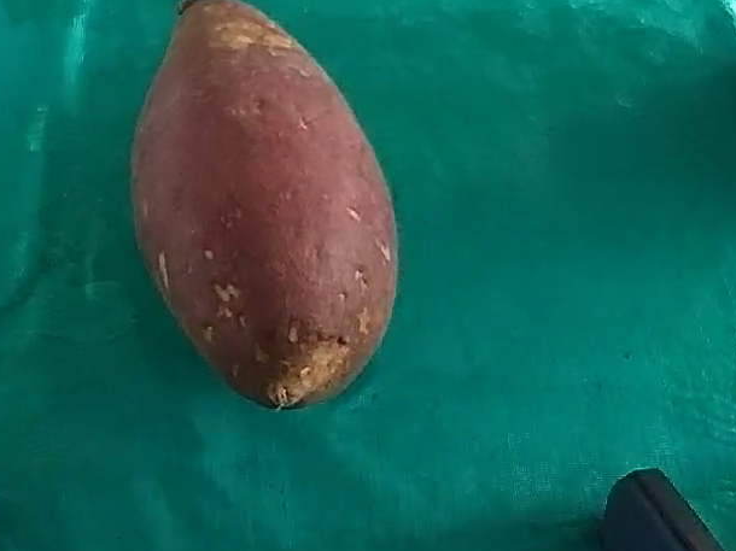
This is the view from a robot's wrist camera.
Question: Teleop here, how wide is the brown fruit at [261, 205] so I can set the jaws (centimeters)? Number only.
Answer: 4

Question: From this vantage point, how far off is the brown fruit at [261, 205] (centimeters)? Number only.
Answer: 10

